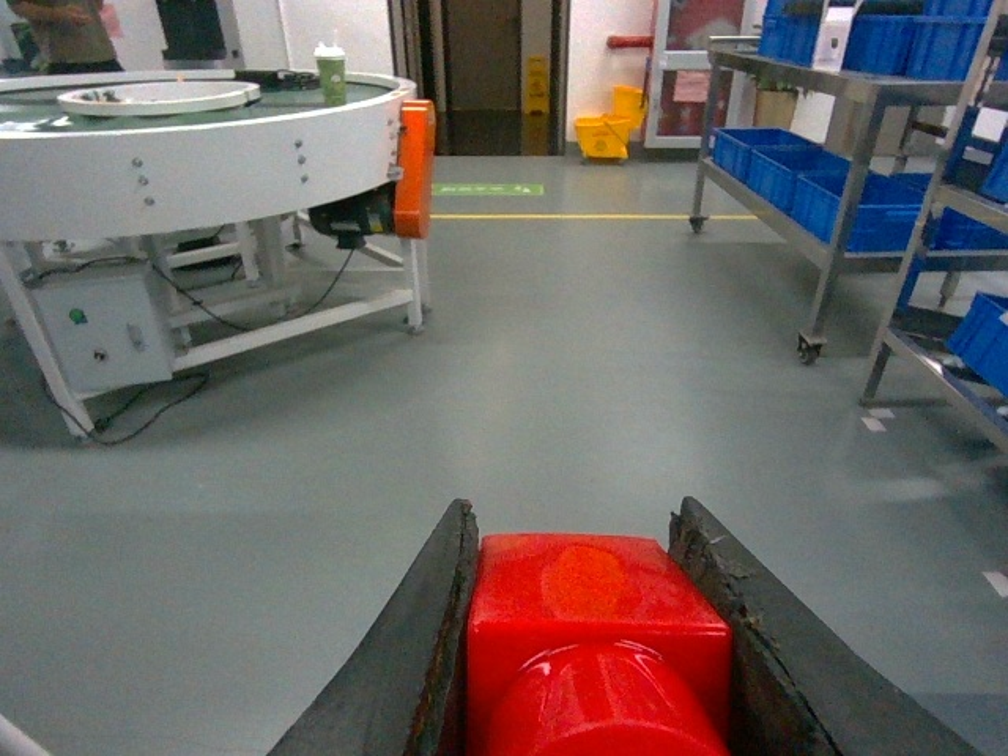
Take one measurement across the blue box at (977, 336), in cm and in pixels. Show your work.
Actual span: about 21.0 cm
Opposite edges: (977, 293), (977, 372)
Apparent span = 372 - 293 = 79 px
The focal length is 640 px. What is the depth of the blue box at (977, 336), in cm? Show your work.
Depth = focal length * actual span / apparent span = 640 * 21.0 / 79 = 170.1 cm
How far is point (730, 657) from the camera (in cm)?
7.9
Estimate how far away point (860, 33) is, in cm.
222.5
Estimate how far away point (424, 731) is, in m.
0.063
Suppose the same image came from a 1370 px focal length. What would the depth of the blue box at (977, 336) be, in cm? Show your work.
Depth = focal length * actual span / apparent span = 1370 * 21.0 / 79 = 364.2 cm
